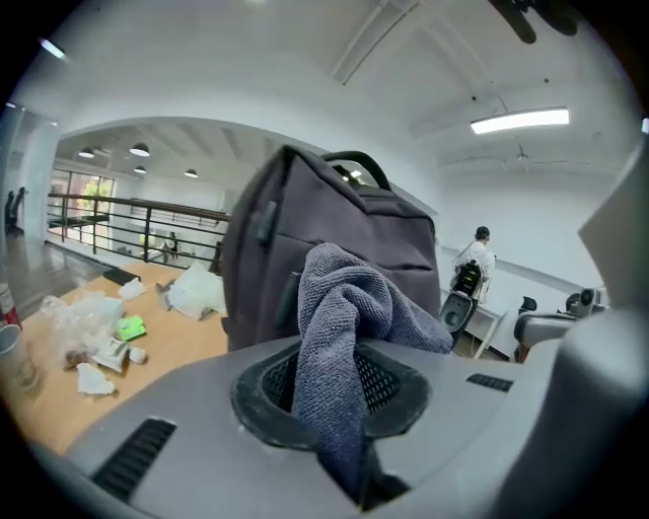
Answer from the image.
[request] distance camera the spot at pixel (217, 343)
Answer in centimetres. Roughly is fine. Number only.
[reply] 29
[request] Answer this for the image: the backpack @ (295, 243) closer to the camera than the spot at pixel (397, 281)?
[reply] yes
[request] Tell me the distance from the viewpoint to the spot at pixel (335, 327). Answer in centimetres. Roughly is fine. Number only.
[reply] 7
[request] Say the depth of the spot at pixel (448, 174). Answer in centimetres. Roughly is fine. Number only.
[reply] 259
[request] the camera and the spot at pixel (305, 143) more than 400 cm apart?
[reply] no
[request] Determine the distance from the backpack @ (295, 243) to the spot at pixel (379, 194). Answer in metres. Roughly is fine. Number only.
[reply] 0.21
